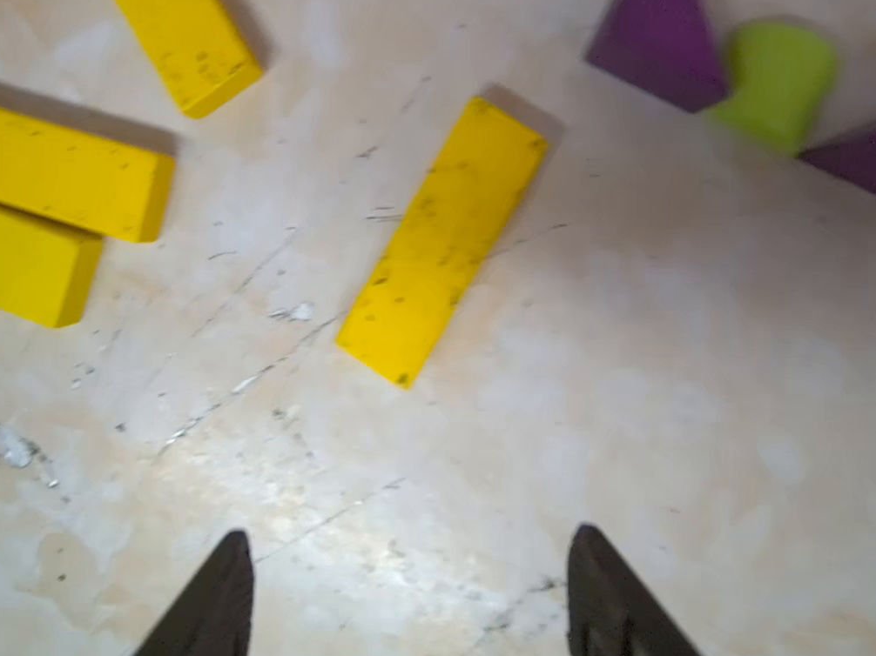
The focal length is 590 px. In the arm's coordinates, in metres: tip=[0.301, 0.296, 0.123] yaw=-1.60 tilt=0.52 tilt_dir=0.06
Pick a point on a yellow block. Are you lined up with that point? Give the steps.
Yellow block: pixel (484, 170)
Where the gripper would land: (412, 415)
Error right in the picture ≈ 0.024 m
Error up in the picture ≈ 0.080 m
Picture right, in the arm's axes = (cos(yaw), sin(yaw)) = (cos(-1.60), sin(-1.60)) = (-0.029, -1.000)
Picture up, in the arm's axes = (-sin(yaw), cos(yaw)) = (1.000, -0.029)
Move = error right · picture right + error up · picture up = 0.024 · (-0.029, -1.000) + 0.080 · (1.000, -0.029) = (0.079, -0.026) m
Goal = tip + move = (0.301, 0.296) + (0.079, -0.026) = (0.380, 0.270) m
Length of the move = √(0.079² + (-0.026)²) = 0.083 m
Lined up (within 0.02 m)? 0.083 ≥ 0.02, so no
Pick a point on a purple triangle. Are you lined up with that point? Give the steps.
Purple triangle: pixel (652, 46)
Where the gripper would land: (412, 415)
Error right in the picture ≈ 0.073 m
Error up in the picture ≈ 0.112 m
Picture right, in the arm's axes = (cos(yaw), sin(yaw)) = (cos(-1.60), sin(-1.60)) = (-0.029, -1.000)
Picture up, in the arm's axes = (-sin(yaw), cos(yaw)) = (1.000, -0.029)
Move = error right · picture right + error up · picture up = 0.073 · (-0.029, -1.000) + 0.112 · (1.000, -0.029) = (0.110, -0.076) m
Goal = tip + move = (0.301, 0.296) + (0.110, -0.076) = (0.411, 0.220) m
Length of the move = √(0.110² + (-0.076)²) = 0.134 m
Lined up (within 0.02 m)? 0.134 ≥ 0.02, so no
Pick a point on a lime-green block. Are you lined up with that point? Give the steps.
Lime-green block: pixel (780, 61)
Where the gripper would land: (412, 415)
Error right in the picture ≈ 0.116 m
Error up in the picture ≈ 0.111 m
Picture right, in the arm's axes = (cos(yaw), sin(yaw)) = (cos(-1.60), sin(-1.60)) = (-0.029, -1.000)
Picture up, in the arm's axes = (-sin(yaw), cos(yaw)) = (1.000, -0.029)
Move = error right · picture right + error up · picture up = 0.116 · (-0.029, -1.000) + 0.111 · (1.000, -0.029) = (0.108, -0.119) m
Goal = tip + move = (0.301, 0.296) + (0.108, -0.119) = (0.409, 0.177) m
Length of the move = √(0.108² + (-0.119)²) = 0.161 m
Lined up (within 0.02 m)? 0.161 ≥ 0.02, so no
